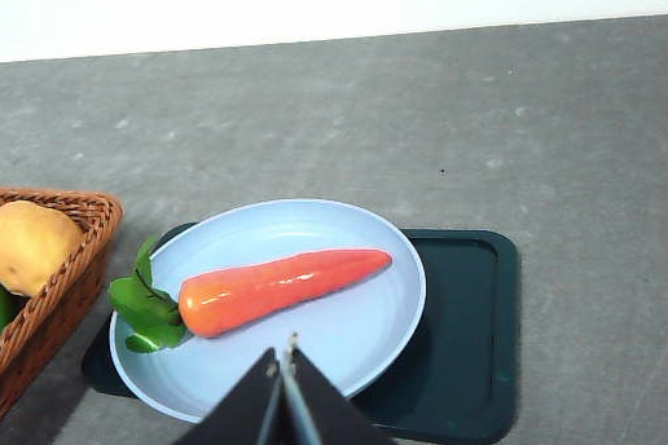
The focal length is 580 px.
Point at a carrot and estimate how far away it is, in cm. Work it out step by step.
Location: (222, 300)
Edge pixels: (180, 315), (357, 248)
Apparent size = √((357 - 180)² + (315 - 248)²) = 189 px
Physical size ≈ 12.2 cm
Distance = focal length × physical size / apparent size = 580 × 12.2 / 189 = 37.4 cm
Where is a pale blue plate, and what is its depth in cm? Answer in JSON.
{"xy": [354, 330], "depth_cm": 35.9}
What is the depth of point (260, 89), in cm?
67.0
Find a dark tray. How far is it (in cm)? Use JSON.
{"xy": [448, 388], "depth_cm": 32.2}
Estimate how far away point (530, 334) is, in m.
0.343
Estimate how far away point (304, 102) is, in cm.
62.5
